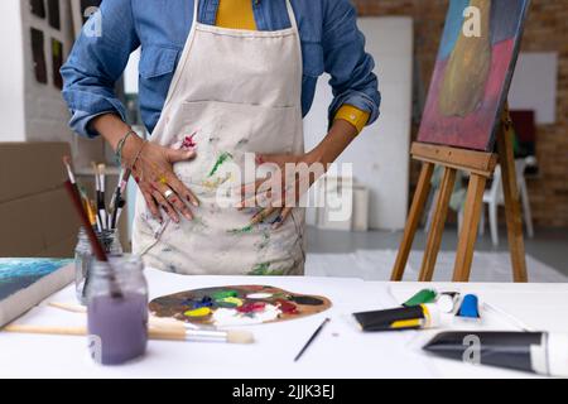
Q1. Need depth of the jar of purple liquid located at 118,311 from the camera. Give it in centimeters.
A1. 114.7

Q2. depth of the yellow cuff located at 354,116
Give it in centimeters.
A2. 176.2

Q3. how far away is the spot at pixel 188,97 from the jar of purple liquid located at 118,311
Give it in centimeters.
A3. 60.8

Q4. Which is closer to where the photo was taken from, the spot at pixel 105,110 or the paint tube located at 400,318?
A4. paint tube located at 400,318

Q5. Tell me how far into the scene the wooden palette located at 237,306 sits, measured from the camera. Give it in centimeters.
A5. 137.0

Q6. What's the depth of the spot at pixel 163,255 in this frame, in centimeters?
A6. 168.9

